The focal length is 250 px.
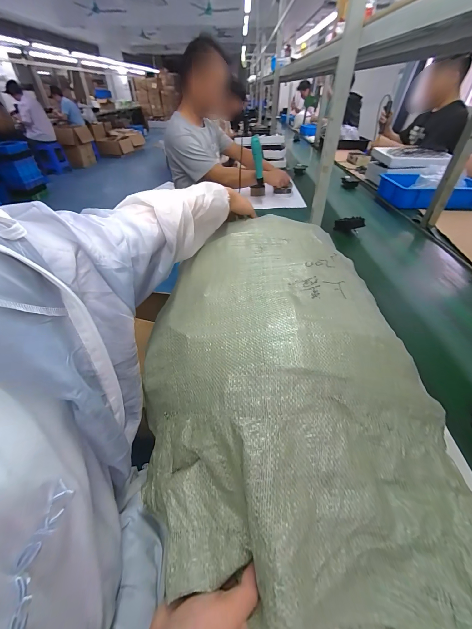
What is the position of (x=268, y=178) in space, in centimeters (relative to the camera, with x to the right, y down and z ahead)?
(16.7, -70.3, 123.5)

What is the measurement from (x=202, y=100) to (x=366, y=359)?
1.354 m

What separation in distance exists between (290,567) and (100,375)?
0.257m

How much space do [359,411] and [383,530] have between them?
0.120 meters

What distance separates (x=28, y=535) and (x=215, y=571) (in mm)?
180

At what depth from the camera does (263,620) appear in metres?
0.234

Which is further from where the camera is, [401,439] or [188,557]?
[401,439]

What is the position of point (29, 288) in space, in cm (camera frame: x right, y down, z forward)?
(-17.0, -2.3, 20.4)

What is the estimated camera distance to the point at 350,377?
0.306m

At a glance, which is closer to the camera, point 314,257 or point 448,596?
point 448,596

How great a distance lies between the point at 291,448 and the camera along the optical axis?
27.8 cm

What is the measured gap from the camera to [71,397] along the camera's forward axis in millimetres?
213

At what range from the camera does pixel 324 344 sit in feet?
1.039

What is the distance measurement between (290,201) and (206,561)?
1373mm

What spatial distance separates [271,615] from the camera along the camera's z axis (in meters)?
0.228

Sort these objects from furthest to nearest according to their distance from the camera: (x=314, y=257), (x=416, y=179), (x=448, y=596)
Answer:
(x=416, y=179) → (x=314, y=257) → (x=448, y=596)

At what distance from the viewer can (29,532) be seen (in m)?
0.183

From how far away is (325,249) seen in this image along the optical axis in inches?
19.20

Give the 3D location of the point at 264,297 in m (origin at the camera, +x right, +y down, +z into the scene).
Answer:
(0.044, -0.028, 0.377)

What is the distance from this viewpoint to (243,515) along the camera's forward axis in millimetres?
291

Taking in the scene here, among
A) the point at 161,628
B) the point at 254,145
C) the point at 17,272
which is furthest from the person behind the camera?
the point at 254,145

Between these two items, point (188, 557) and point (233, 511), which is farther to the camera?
point (233, 511)

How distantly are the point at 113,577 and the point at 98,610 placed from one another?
0.082 feet
